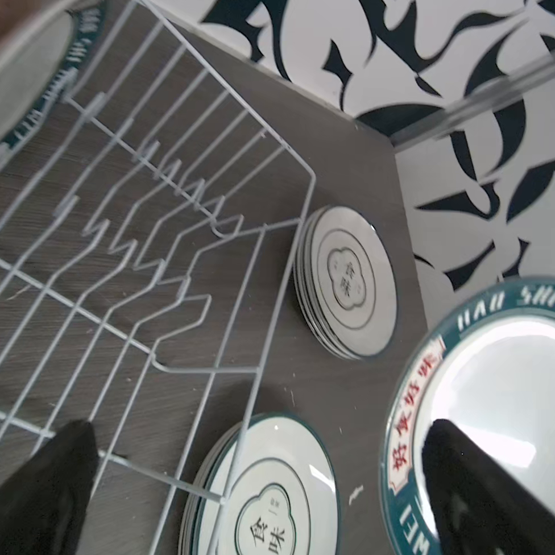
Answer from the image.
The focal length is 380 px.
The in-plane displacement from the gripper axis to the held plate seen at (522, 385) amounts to 157 millimeters right and 88 millimeters down.
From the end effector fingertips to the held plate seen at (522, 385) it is 204 millimeters.
